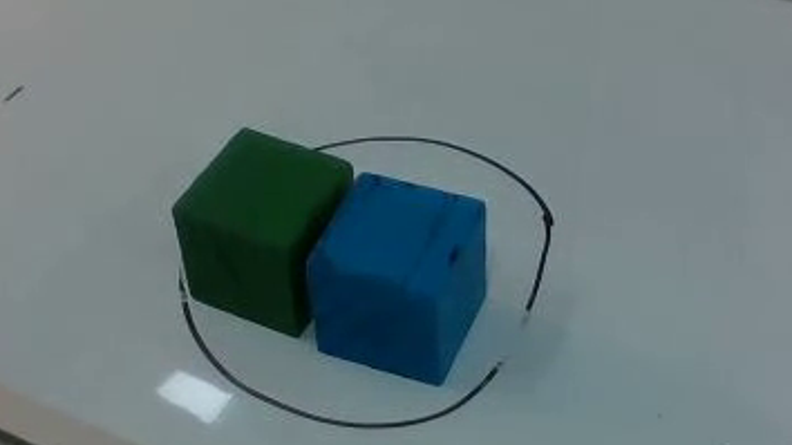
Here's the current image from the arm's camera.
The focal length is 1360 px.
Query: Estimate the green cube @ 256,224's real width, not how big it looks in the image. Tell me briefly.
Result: Side to side, the width of the green cube @ 256,224 is about 2.1 in.
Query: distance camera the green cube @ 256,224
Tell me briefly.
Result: Measured from the camera, the green cube @ 256,224 is 19.3 in away.
